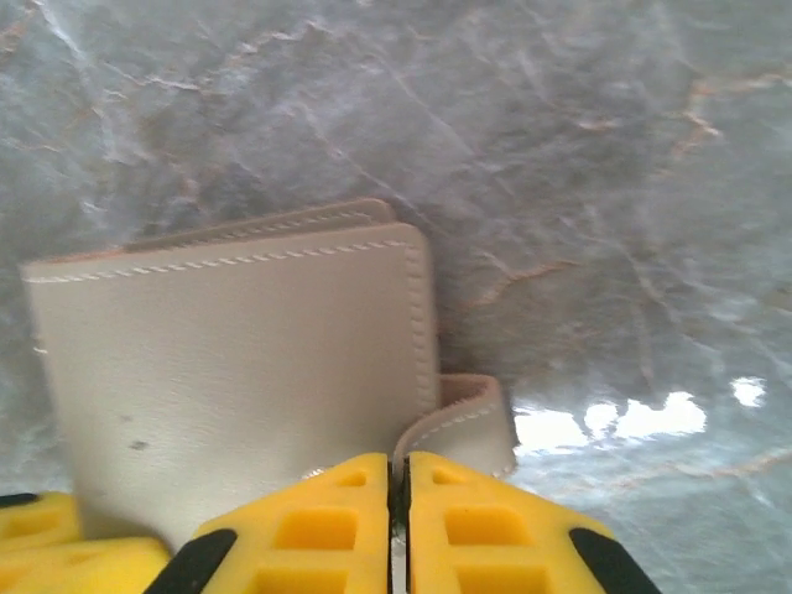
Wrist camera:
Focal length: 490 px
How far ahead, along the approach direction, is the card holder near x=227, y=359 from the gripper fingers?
0.5 inches
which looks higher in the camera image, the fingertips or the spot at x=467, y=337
The spot at x=467, y=337
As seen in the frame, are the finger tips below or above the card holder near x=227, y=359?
Below
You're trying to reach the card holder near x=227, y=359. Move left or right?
Left
